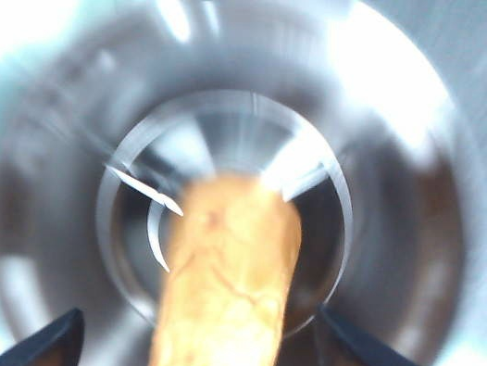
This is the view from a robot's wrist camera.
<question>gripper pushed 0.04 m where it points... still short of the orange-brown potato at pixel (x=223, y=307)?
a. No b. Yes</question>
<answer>a</answer>
